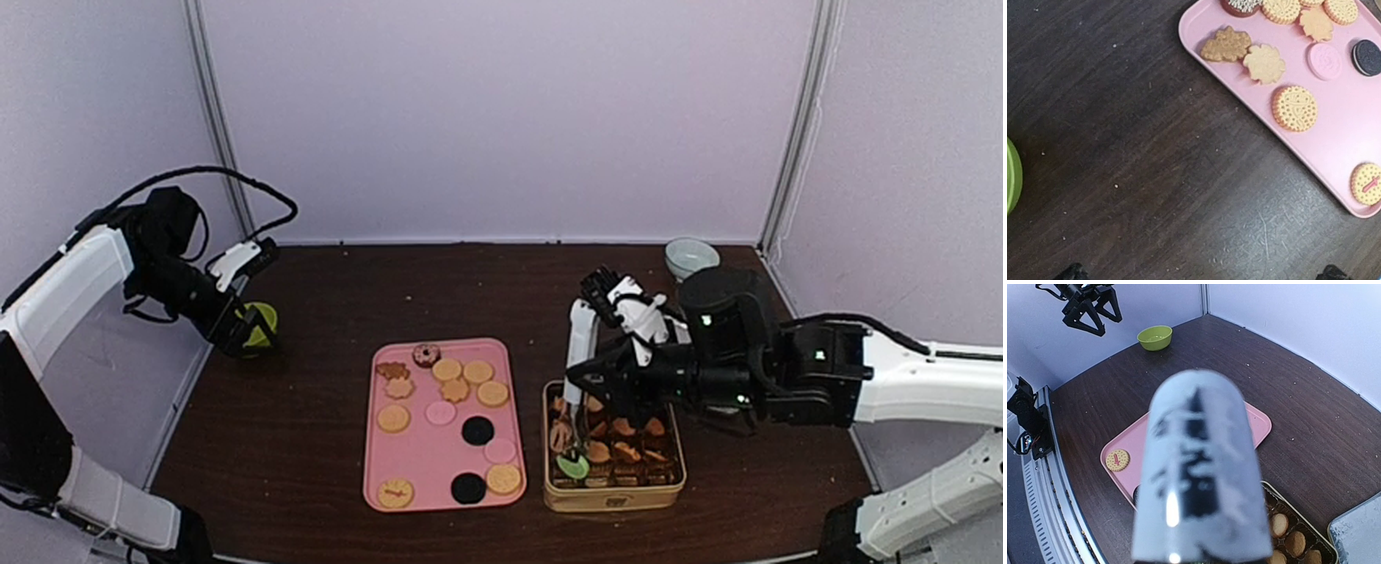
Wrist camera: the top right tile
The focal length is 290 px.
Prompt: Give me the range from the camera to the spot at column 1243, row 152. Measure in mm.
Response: Roughly 280 mm

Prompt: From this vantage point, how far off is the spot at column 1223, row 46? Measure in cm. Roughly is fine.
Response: Roughly 27 cm

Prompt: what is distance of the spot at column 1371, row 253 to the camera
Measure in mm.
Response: Roughly 285 mm

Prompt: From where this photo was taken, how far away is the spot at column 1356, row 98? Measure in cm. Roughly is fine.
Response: Roughly 30 cm

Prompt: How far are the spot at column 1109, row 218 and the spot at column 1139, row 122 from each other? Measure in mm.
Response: Roughly 96 mm

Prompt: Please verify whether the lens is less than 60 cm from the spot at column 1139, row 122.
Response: Yep

